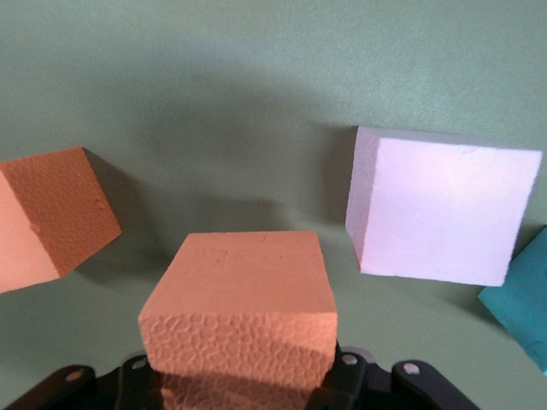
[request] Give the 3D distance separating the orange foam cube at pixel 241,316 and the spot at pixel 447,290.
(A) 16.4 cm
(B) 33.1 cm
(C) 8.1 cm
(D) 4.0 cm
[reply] A
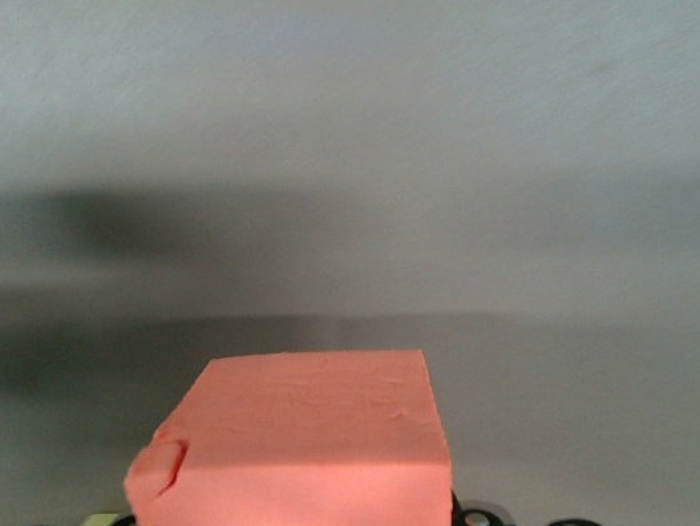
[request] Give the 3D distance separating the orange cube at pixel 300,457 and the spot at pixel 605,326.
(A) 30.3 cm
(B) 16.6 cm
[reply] B
